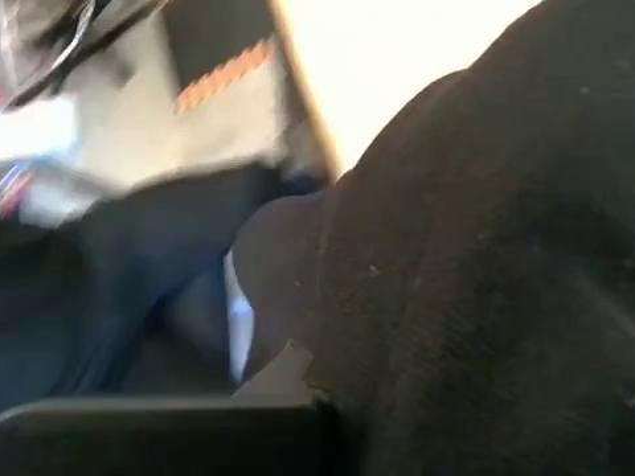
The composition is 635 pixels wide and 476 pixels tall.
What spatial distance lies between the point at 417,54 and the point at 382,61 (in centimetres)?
3.6

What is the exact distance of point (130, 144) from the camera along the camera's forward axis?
168.6cm

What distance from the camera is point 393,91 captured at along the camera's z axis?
0.433 meters

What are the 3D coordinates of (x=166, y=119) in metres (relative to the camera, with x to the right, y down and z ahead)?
(-0.559, -0.438, 1.613)

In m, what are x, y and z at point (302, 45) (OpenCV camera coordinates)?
(-0.017, -0.218, 0.487)

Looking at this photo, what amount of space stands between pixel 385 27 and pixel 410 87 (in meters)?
0.077

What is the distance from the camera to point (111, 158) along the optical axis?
1721mm

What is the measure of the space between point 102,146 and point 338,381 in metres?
1.937

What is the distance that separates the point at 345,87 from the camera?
457 mm

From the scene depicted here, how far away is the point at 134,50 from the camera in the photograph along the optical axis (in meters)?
1.732

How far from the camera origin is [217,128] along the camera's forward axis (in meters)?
1.493

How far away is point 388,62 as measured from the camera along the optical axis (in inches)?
17.30

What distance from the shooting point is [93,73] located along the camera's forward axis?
71.72 inches

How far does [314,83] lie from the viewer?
47.5 cm

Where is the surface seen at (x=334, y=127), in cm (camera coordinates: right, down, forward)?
(1.8, -11.7, 45.7)

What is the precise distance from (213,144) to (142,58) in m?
0.547

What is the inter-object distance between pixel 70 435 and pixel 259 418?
0.052 ft
